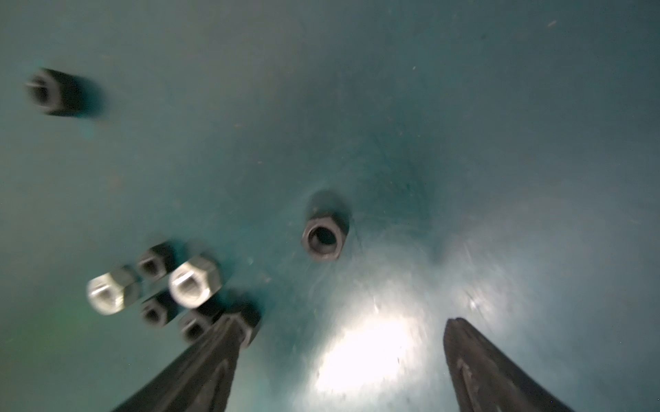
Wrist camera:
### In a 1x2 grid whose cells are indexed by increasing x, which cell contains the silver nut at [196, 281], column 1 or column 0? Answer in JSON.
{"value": "column 0"}

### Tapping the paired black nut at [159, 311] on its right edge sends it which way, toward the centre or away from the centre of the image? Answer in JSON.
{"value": "away from the centre"}

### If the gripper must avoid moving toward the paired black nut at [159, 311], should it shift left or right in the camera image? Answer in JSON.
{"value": "right"}

